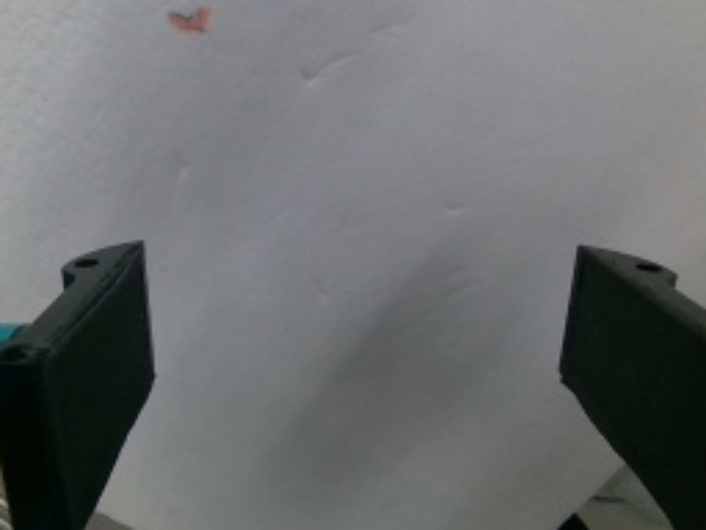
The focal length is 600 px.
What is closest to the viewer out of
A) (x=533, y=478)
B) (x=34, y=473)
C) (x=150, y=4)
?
(x=34, y=473)

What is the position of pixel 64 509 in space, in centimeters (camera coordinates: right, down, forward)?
(-3.4, 2.9, 6.8)

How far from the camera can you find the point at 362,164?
13.4 cm

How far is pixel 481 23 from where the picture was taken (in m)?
0.125

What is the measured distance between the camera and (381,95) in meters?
0.130

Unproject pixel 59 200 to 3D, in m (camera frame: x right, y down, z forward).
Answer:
(-0.072, -0.016, 0.140)

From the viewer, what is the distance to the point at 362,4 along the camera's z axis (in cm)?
12.5

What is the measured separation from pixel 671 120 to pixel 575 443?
7.7cm

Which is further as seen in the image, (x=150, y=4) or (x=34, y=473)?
(x=150, y=4)

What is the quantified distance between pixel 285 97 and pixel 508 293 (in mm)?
67

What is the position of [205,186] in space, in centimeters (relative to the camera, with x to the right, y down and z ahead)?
(-3.5, -1.8, 13.7)

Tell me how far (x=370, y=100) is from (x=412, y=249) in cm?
3.5

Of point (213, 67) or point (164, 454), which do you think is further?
point (164, 454)

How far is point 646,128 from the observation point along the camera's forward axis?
0.424 feet

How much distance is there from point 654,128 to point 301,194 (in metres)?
0.076

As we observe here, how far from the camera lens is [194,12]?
127mm

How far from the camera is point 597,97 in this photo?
0.128 m

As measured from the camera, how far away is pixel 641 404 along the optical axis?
0.087m

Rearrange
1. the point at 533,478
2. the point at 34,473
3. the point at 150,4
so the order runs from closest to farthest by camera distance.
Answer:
the point at 34,473 → the point at 150,4 → the point at 533,478

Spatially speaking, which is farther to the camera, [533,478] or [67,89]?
[533,478]

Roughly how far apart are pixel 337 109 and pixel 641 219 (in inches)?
2.74

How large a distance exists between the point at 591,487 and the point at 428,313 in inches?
2.36

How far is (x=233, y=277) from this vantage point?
14.3cm
